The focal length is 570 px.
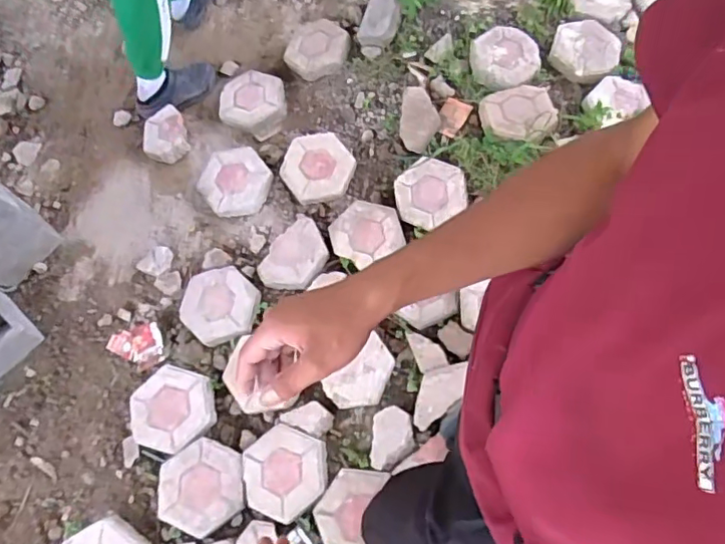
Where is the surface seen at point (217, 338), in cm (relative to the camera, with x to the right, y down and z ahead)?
(-38.5, 17.3, 156.4)

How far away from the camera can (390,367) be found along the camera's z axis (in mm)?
1482

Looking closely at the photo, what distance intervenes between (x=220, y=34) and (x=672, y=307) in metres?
1.967

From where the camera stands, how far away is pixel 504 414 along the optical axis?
16.01 inches

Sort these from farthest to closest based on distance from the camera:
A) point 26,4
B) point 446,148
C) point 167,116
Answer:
point 26,4 → point 167,116 → point 446,148

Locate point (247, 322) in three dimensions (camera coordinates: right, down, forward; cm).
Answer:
(-30.6, 13.1, 156.3)

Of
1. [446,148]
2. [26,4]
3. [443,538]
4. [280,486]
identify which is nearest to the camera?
[443,538]

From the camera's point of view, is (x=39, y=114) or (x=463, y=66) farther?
(x=39, y=114)

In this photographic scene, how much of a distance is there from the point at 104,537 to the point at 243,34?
151.0 cm

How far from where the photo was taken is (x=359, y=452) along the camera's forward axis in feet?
4.777

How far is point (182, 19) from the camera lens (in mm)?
1869

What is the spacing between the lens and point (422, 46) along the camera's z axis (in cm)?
170.8

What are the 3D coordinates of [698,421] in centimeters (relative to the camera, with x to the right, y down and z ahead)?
(12.8, 5.6, 21.7)

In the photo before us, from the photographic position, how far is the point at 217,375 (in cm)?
156.3

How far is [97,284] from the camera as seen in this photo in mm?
1668

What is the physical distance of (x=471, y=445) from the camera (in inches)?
20.30

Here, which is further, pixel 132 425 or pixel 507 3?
pixel 507 3

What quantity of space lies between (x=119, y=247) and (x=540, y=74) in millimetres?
1337

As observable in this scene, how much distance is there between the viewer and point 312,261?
1.590 m

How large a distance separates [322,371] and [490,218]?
17.8 centimetres

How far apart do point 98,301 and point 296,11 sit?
1099mm

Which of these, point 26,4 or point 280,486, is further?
point 26,4

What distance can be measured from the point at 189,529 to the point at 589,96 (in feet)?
5.062
